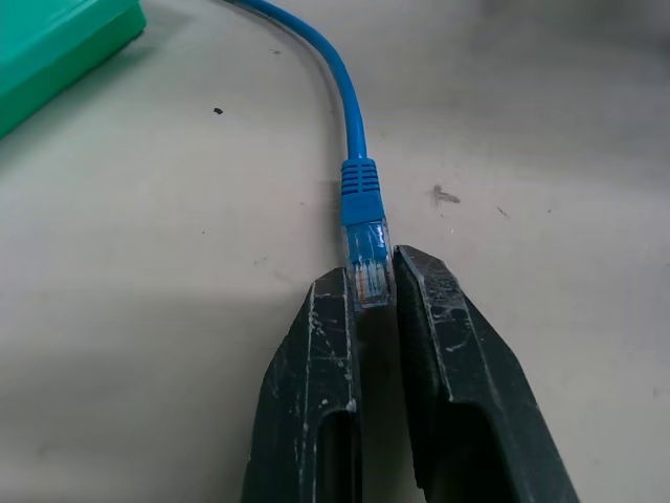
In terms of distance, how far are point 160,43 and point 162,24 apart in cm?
1.4

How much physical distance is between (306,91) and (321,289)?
82mm

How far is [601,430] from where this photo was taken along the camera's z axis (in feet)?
0.277

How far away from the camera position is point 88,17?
5.13 inches

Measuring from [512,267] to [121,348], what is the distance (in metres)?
0.096

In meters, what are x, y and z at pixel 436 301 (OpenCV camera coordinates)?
(0.018, 0.009, 0.074)

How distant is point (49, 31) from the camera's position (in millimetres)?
122

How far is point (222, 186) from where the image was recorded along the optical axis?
4.62 inches

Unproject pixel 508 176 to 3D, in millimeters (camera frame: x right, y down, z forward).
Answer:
(52, -23, 122)

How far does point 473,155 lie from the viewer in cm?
12.6

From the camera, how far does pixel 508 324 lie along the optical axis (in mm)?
95

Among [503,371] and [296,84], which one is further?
[296,84]

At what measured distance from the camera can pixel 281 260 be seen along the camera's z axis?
0.105 m

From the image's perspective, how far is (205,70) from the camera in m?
0.146

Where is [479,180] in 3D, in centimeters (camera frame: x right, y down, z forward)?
(4.3, -2.1, 12.1)

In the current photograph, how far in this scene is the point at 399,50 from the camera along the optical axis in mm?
152

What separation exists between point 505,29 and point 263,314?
0.481 ft

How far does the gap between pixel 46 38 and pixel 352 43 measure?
0.099m

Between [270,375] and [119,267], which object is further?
[119,267]

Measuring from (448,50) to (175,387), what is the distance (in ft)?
0.474

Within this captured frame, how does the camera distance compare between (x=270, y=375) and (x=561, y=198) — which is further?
(x=561, y=198)

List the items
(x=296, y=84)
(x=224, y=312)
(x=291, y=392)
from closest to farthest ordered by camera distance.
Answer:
(x=291, y=392)
(x=224, y=312)
(x=296, y=84)

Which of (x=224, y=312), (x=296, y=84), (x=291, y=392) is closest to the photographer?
(x=291, y=392)
